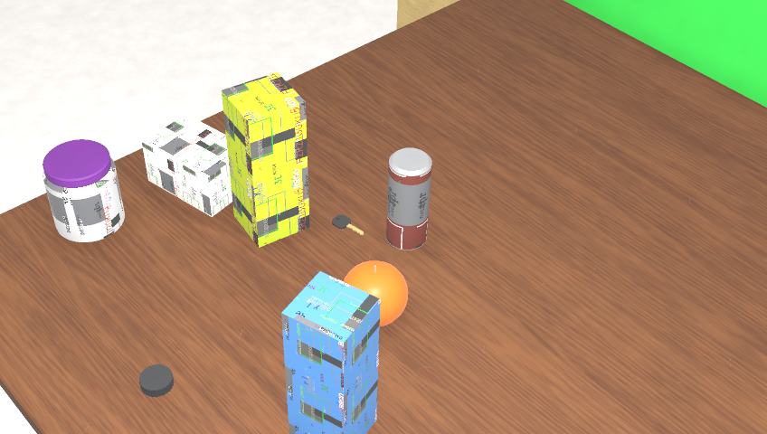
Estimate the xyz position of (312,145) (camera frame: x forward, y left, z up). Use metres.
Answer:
(1.468, 0.103, 0.104)

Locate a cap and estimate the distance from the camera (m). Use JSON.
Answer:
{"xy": [156, 381], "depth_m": 1.132}

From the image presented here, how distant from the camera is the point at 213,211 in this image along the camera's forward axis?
1.346m

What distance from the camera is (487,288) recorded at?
4.150 ft

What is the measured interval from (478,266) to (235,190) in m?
0.328

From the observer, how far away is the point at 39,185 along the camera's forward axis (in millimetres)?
2764

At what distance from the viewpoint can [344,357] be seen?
0.954 m

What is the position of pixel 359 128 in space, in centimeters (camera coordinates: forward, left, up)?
(149.9, 3.6, 13.1)

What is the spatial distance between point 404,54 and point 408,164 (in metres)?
0.461

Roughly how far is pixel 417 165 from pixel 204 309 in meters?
0.312

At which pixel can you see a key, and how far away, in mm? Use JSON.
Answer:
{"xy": [345, 223], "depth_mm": 1342}

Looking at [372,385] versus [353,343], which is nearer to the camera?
[353,343]

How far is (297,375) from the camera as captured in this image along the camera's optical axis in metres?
1.017

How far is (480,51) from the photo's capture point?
5.439 ft

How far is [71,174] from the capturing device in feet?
4.070

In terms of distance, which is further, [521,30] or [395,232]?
[521,30]

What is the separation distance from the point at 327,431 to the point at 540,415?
0.799 ft

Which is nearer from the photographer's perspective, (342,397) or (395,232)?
(342,397)

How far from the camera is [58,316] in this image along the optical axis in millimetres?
1215
